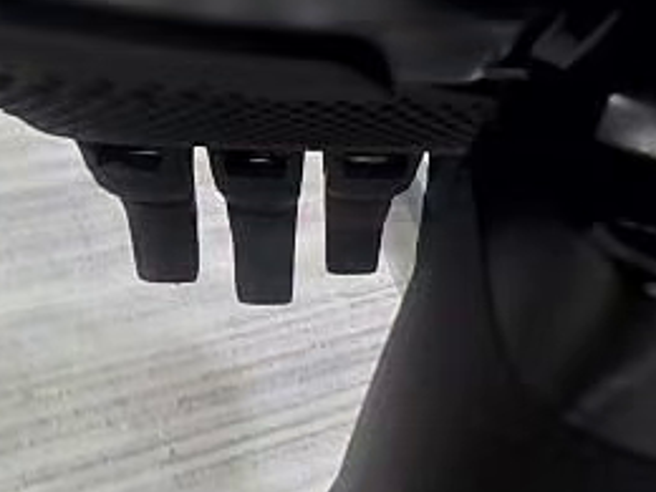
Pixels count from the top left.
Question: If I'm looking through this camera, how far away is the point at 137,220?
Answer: Approx. 14.2 cm

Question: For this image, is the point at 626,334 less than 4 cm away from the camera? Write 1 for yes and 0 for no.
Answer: 0

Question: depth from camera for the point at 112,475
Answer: Approx. 55.0 cm

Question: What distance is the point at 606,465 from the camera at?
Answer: Approx. 5.9 cm

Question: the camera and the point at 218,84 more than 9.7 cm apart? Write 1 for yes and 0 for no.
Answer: 0

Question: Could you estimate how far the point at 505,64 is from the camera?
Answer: Approx. 6.3 cm

